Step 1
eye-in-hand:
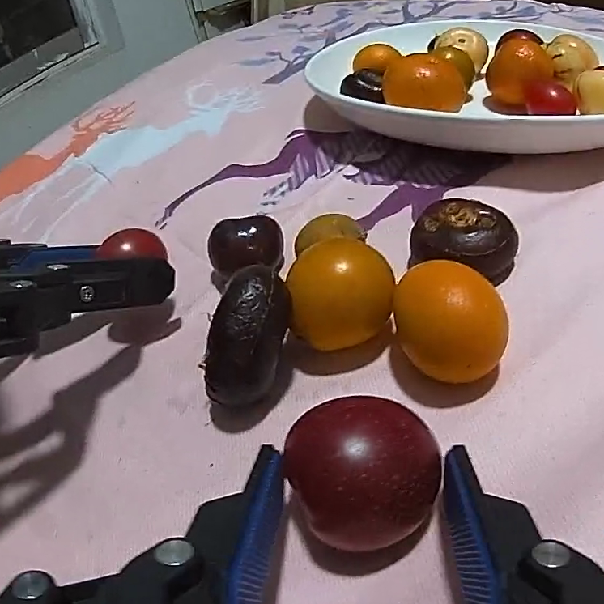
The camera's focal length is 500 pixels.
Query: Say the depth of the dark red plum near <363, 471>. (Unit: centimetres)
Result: Approx. 10.7 cm
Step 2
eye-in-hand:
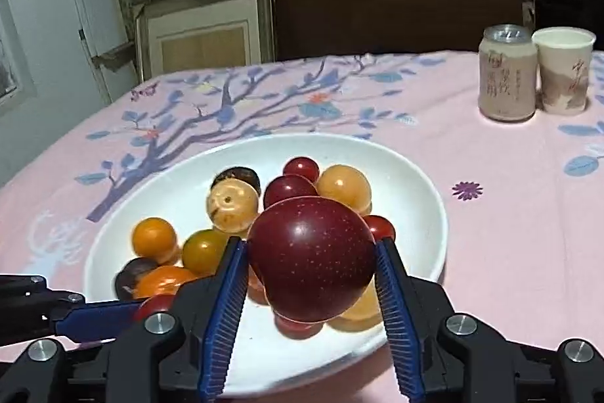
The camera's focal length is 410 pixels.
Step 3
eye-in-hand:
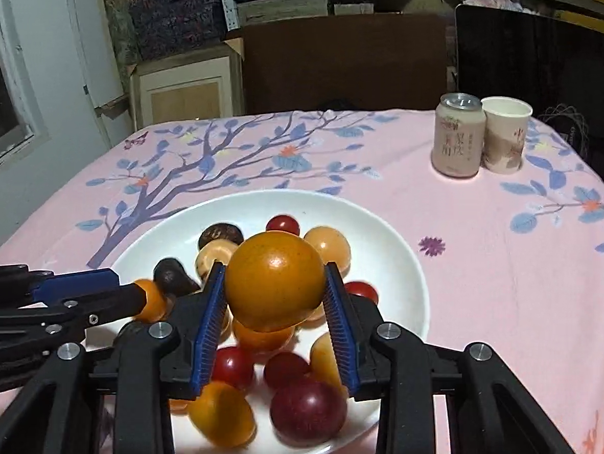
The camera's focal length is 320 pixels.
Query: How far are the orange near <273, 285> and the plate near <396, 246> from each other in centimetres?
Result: Approx. 16.1 cm
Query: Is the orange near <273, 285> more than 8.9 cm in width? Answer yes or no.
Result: No
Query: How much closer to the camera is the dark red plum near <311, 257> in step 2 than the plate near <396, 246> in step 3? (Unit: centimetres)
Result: 12.5 cm
